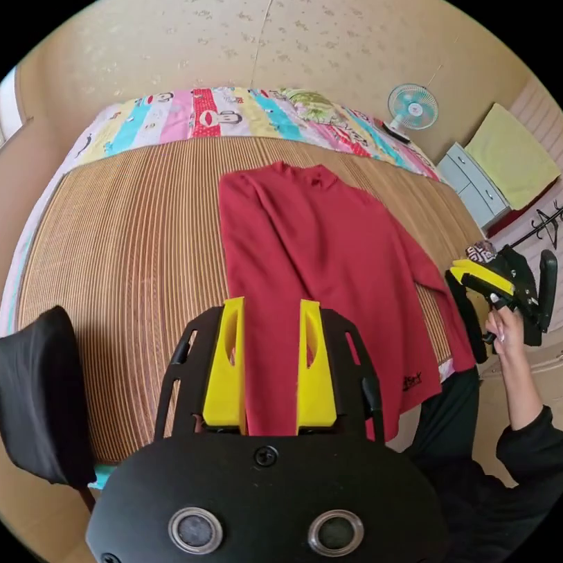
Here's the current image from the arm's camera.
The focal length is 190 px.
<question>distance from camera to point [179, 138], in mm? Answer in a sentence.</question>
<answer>Measured from the camera, point [179, 138] is 558 mm away.</answer>
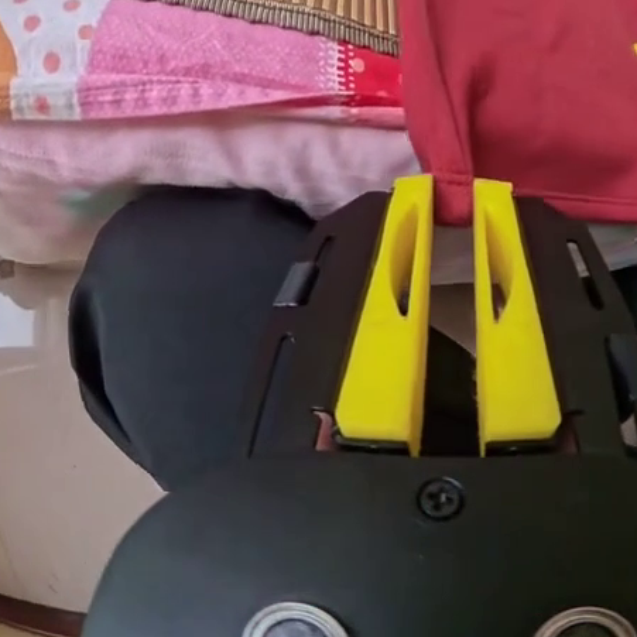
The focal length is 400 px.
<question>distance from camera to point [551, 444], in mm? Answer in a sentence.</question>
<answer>Measured from the camera, point [551, 444] is 63 mm away.</answer>
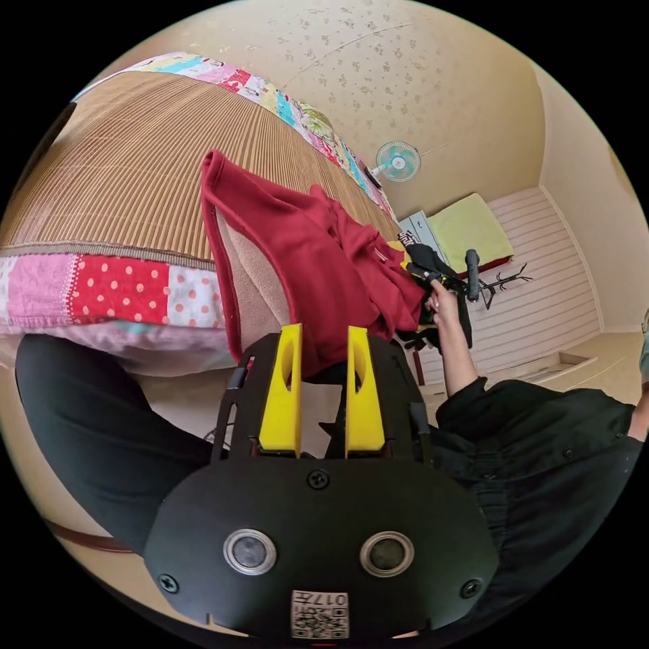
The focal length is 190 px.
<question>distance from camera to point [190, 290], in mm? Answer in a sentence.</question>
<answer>Measured from the camera, point [190, 290] is 187 mm away.</answer>
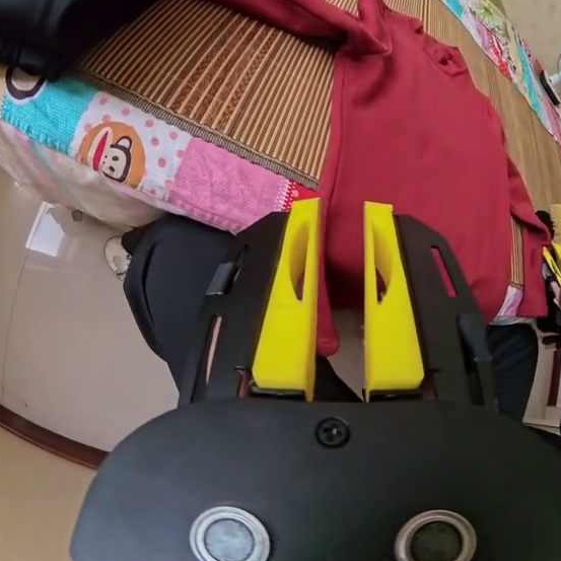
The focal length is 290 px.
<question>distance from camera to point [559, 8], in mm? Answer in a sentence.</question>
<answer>Measured from the camera, point [559, 8] is 570 mm away.</answer>
